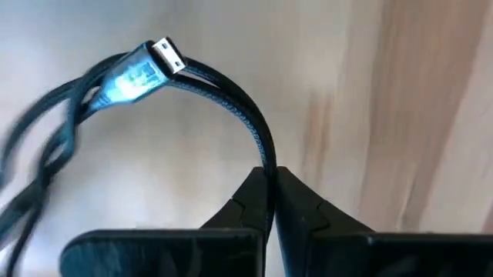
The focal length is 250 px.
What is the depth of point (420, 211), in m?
0.133
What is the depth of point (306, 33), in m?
0.112
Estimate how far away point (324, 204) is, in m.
0.072
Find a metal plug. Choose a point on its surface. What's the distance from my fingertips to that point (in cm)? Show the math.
Where the fingertips would meet: pixel (271, 184), depth ≈ 11.0 cm
Metal plug: pixel (168, 54), depth ≈ 8.0 cm
Ahead = object depth - fingertip depth = 8.0 - 11.0 = -3.0 cm
Right of the fingertips ≈ -3.6 cm
Down from the fingertips ≈ -4.7 cm
Total distance = sqrt(ahead^2 + right^2 + down^2) = sqrt((-3.0)^2 + (-3.6)^2 + (-4.7)^2) = 6.6 cm
